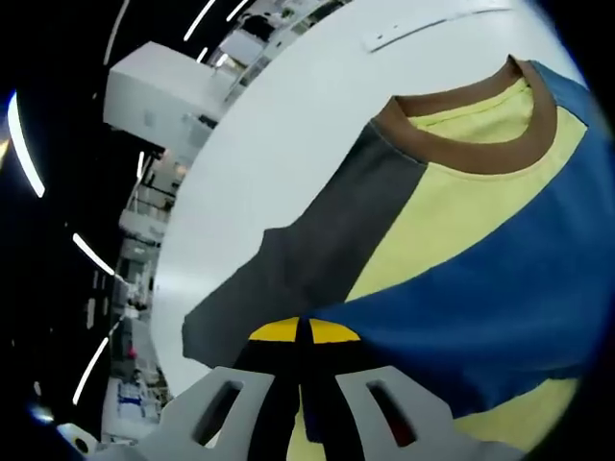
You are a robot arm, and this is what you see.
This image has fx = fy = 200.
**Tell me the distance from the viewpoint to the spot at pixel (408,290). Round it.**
Somewhere near 9 cm.

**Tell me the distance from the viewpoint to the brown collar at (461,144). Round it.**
Somewhere near 8 cm.

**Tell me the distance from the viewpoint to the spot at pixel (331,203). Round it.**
Somewhere near 14 cm.

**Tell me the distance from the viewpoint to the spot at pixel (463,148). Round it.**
Somewhere near 8 cm.

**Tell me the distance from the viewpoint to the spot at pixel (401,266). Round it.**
Somewhere near 9 cm.

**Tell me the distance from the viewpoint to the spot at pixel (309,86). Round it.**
Somewhere near 25 cm.

